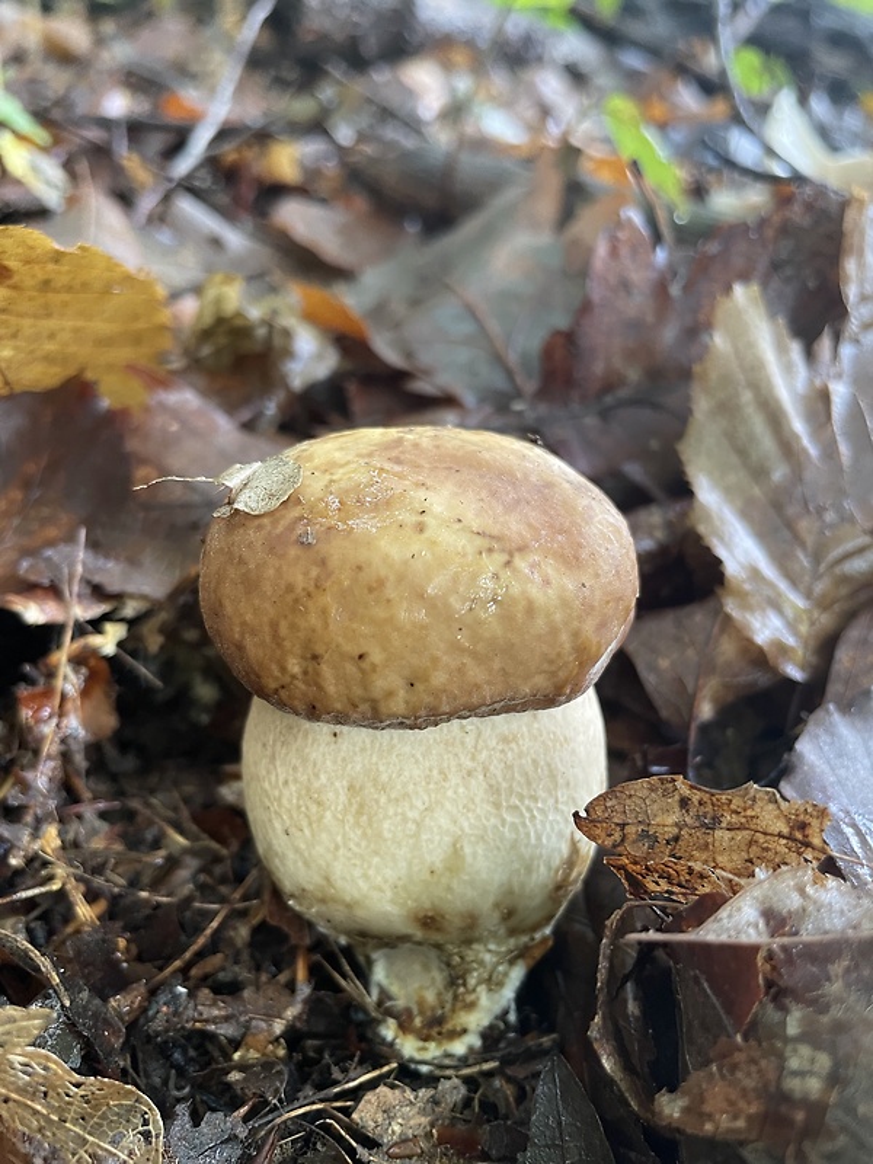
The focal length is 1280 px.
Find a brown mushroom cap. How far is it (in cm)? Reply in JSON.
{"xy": [419, 581], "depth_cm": 17.1}
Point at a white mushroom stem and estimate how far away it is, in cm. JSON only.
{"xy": [429, 850], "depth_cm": 19.1}
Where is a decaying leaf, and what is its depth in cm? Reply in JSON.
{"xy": [476, 296], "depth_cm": 33.4}
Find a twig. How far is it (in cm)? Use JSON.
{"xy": [63, 651], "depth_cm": 22.0}
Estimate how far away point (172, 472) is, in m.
0.255
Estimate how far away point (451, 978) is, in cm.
20.5
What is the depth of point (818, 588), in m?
0.227
